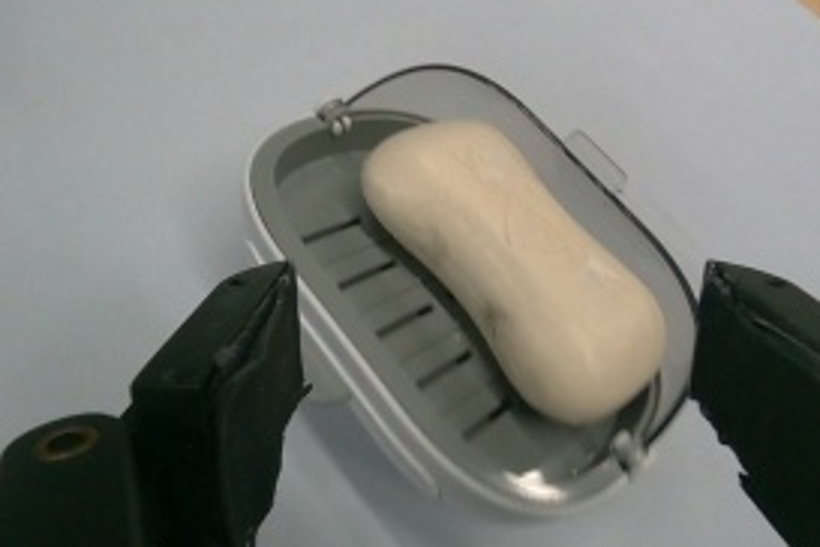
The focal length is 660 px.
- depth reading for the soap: 0.161 m
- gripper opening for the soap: 0.038 m
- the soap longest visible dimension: 0.095 m
